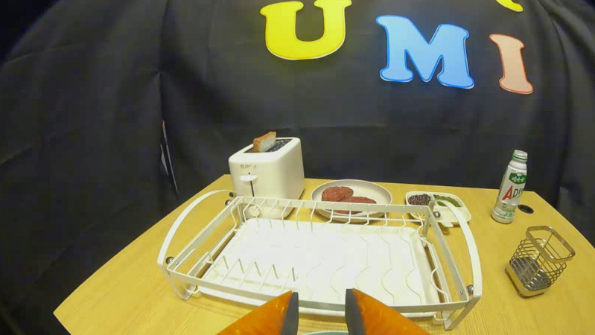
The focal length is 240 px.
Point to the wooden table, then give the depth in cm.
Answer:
[139, 300], 29.0 cm

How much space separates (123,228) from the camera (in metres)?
0.804

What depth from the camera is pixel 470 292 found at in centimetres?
18.6

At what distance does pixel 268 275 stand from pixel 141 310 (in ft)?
0.783

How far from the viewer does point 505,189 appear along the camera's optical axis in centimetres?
42.8

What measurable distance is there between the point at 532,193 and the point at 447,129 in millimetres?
453

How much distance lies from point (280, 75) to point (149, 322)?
872 millimetres

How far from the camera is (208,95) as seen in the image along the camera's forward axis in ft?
2.899

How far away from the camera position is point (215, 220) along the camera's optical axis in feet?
1.341

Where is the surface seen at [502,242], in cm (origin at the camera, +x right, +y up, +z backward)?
(44.2, -17.1, -36.6)

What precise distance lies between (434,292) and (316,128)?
696 millimetres

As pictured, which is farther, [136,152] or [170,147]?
[170,147]

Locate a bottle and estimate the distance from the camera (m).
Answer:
(510, 187), 0.413 m

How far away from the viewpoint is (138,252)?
17.33 inches

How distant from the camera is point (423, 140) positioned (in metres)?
0.788

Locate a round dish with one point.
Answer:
(351, 197)

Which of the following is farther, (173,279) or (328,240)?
(328,240)

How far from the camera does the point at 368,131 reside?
81.7 centimetres

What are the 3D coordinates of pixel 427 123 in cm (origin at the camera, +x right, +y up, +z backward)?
(45.3, 19.5, -76.9)

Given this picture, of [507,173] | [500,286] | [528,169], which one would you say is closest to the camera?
[500,286]
